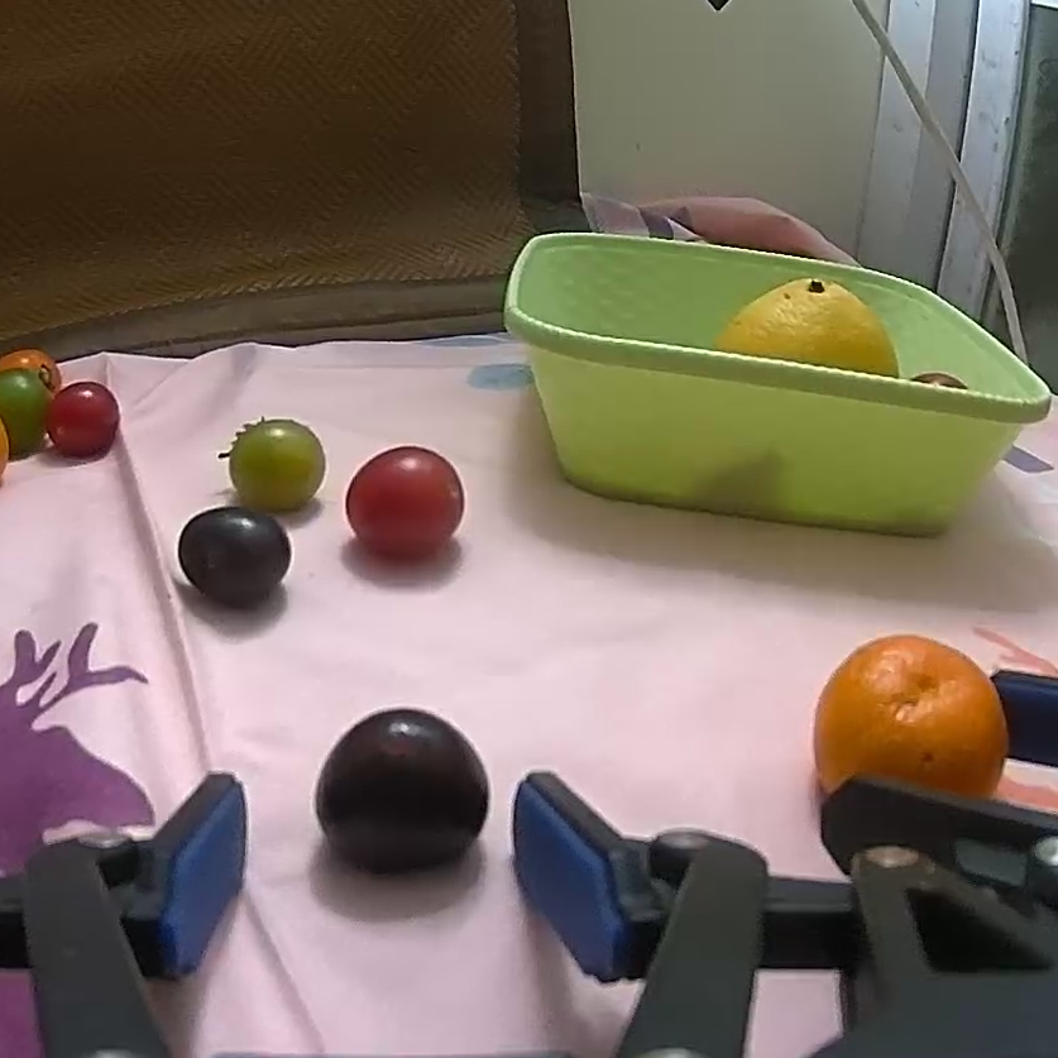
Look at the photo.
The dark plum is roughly 28 mm across.
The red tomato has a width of 31 mm.
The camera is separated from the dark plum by 148 mm.
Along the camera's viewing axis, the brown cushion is 390 mm out.
